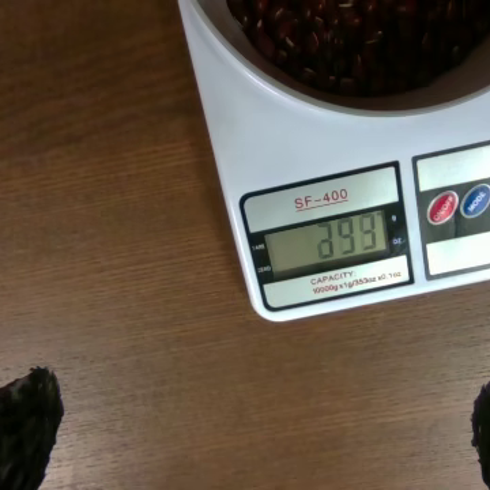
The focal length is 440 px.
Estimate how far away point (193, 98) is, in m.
0.202
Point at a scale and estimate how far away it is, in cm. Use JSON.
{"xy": [221, 150], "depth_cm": 18.2}
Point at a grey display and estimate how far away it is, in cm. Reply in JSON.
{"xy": [332, 238], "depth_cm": 19.3}
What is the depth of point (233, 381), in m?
0.226
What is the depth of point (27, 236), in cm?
21.5
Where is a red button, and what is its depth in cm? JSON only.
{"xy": [443, 208], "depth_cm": 18.9}
